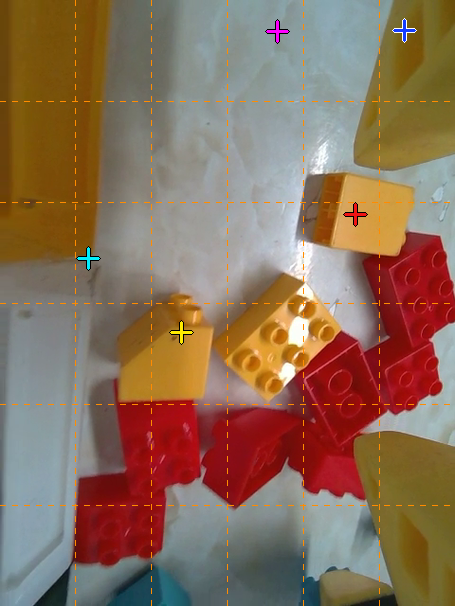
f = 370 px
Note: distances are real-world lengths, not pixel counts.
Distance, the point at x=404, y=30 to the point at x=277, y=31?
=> They're about 95 mm apart.
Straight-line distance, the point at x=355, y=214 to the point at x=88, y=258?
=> Somewhere around 110 mm.
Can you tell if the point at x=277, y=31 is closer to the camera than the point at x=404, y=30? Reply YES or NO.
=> NO
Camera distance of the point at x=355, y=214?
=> I'd say 159 mm.
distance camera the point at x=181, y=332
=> 132 mm from the camera.
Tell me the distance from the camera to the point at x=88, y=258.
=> Somewhere near 114 mm.
